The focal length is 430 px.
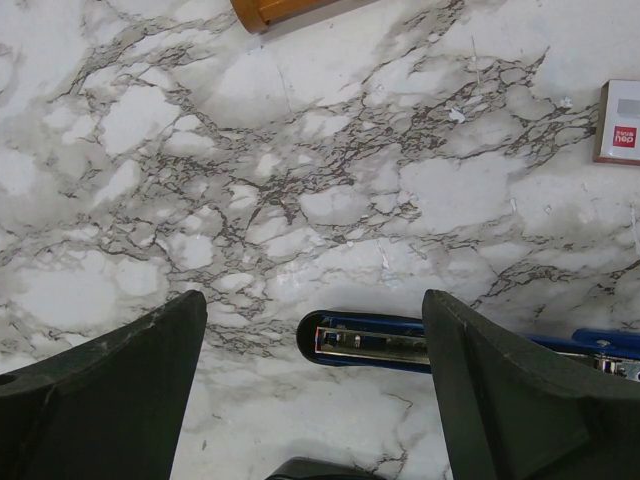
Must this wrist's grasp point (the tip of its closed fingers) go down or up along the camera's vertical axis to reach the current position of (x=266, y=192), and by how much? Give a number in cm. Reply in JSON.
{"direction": "up", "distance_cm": 4.9}

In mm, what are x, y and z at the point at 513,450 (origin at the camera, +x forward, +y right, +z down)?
(77, 36, 39)

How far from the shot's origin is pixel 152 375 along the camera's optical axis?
4.14 inches

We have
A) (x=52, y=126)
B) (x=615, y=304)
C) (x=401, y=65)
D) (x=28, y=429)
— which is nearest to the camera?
(x=28, y=429)

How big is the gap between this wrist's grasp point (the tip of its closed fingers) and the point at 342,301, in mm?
98

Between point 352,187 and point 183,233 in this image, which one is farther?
point 183,233

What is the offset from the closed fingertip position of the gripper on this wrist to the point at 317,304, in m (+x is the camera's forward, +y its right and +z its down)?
(0.099, 0.000, 0.016)

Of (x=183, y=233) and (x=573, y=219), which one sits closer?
(x=573, y=219)

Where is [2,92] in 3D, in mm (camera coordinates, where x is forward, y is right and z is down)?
(317, -227, -105)

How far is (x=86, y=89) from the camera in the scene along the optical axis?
29.8 centimetres

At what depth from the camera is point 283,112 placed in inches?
10.26

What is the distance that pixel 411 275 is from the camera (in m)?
0.24

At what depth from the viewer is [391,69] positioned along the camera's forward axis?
9.66 inches

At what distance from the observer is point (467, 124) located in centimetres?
23.3

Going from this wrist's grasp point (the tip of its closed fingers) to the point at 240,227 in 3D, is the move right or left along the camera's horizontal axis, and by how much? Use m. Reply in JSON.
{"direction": "left", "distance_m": 0.046}

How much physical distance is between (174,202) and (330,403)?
0.15 m

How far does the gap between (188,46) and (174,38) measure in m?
0.01

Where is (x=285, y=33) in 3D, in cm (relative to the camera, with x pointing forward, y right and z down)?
(26.3, -2.1, -12.5)

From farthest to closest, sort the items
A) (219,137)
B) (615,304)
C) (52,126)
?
(52,126) → (219,137) → (615,304)

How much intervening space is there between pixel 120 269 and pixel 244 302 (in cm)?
8.9

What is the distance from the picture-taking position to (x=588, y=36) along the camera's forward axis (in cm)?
22.0

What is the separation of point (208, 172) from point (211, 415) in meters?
0.15

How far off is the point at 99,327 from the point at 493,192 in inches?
10.08

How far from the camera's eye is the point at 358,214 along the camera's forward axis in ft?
0.81

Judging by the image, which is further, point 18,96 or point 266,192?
point 18,96

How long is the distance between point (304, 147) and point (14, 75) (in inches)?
8.86

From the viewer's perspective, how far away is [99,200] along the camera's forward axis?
0.29m
